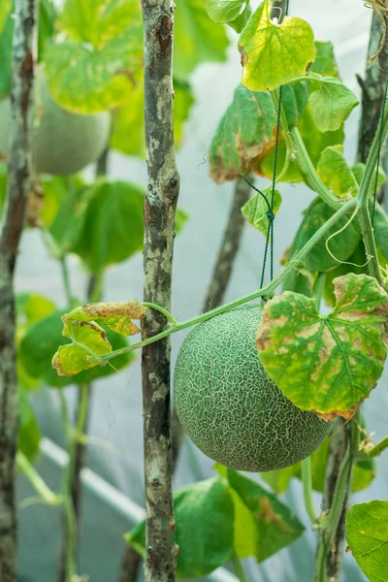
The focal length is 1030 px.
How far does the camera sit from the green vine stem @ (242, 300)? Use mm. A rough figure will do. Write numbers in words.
Eight hundred fifty-five millimetres.

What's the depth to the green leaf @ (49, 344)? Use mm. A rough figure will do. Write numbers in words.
One thousand four hundred eighty-six millimetres.

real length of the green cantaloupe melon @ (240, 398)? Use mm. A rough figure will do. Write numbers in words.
One hundred thirty-eight millimetres.

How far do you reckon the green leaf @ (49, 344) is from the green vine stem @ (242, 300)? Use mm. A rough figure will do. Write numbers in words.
Six hundred eighty-two millimetres.

